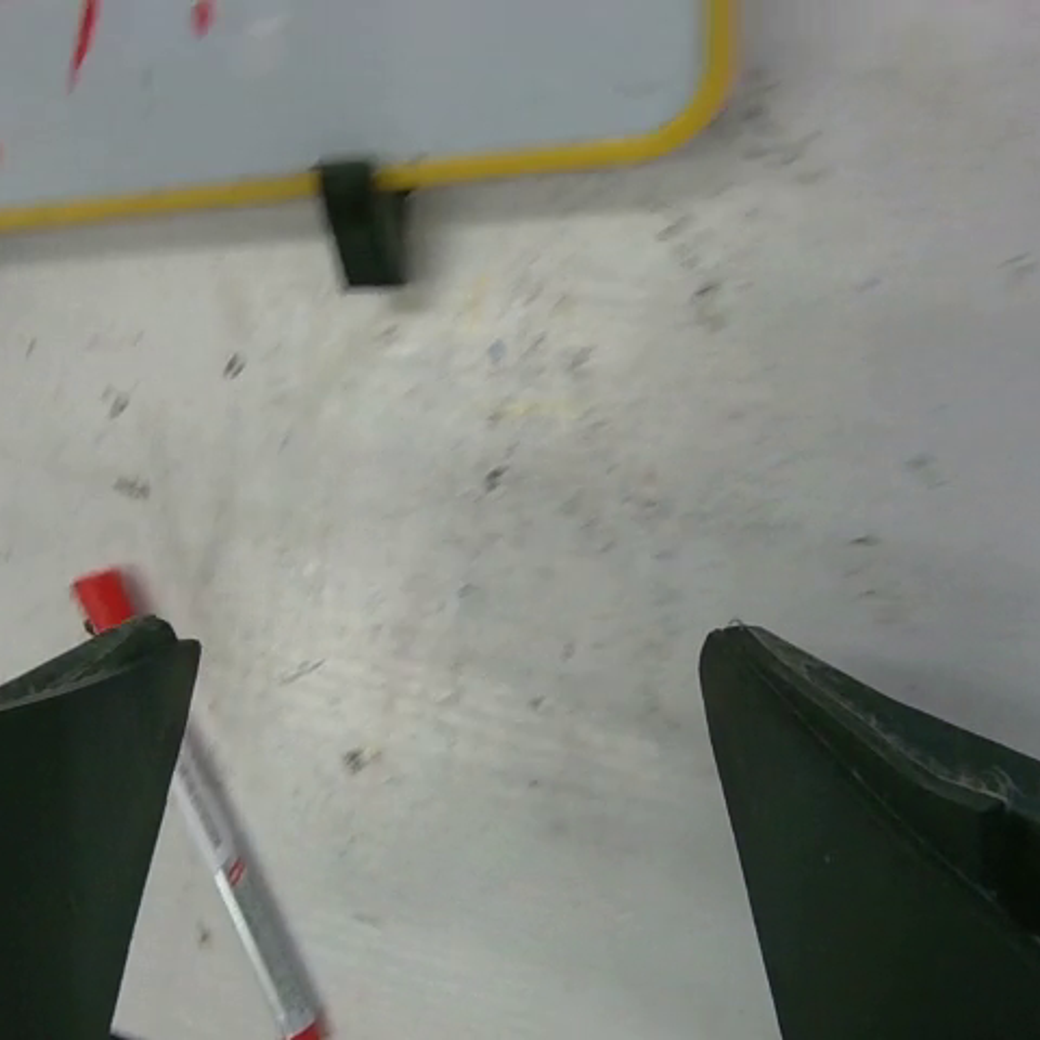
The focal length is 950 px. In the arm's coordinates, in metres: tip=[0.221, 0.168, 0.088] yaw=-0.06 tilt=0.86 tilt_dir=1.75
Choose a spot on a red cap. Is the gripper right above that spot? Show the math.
Red cap: at (100, 594)
Going straight down, the gripper lands at: (540, 579)
Error right in the picture ≈ -0.122 m
Error up in the picture ≈ -0.007 m
Picture right, in the arm's axes = (cos(yaw), sin(yaw)) = (cos(-0.06), sin(-0.06)) = (0.998, -0.060)
Picture up, in the arm's axes = (-sin(yaw), cos(yaw)) = (0.060, 0.998)
Move = error right × picture right + error up × picture up = -0.122 × (0.998, -0.060) + (-0.007) × (0.060, 0.998) = (-0.122, 0.000) m
Goal = tip + move = (0.221, 0.168) + (-0.122, 0.000) = (0.099, 0.168) m
Length of the move = √((-0.122)² + 0.000²) = 0.122 m
Lined up (within 0.02 m)? 0.122 ≥ 0.02, so no
